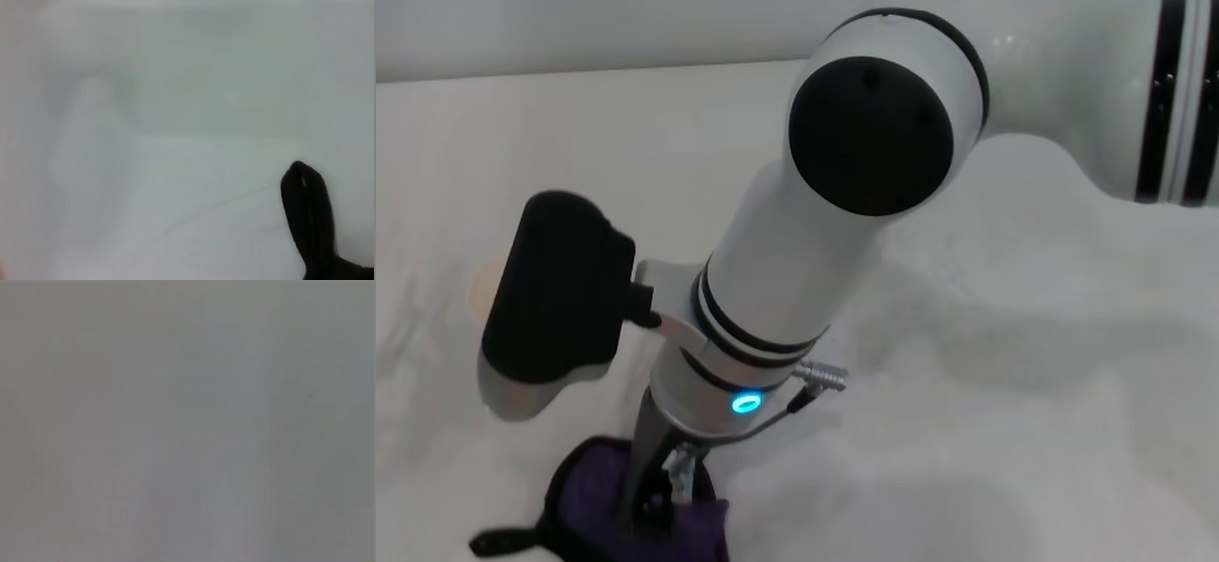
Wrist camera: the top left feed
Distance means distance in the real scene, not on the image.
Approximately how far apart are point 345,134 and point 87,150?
121mm

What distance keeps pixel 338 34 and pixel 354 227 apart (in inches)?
3.63

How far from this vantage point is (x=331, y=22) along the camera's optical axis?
286 mm

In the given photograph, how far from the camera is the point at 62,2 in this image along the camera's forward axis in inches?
12.80

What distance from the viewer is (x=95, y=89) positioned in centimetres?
30.4

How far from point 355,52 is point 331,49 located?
1.1 centimetres

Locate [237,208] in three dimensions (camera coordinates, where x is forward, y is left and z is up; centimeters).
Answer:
(26.7, -2.2, -3.0)

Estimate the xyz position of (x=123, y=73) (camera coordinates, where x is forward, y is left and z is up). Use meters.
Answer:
(0.303, 0.031, 0.033)

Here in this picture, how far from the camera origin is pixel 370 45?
0.912ft

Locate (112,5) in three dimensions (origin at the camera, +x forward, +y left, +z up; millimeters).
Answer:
(317, 38, 70)

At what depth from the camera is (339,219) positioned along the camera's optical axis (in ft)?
0.831

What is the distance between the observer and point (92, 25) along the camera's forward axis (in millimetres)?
316

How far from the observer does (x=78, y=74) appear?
1.012 feet

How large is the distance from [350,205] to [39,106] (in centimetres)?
15.8

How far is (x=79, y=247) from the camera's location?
0.277 m

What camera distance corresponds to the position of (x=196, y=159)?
279 mm

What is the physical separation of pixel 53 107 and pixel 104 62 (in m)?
0.034
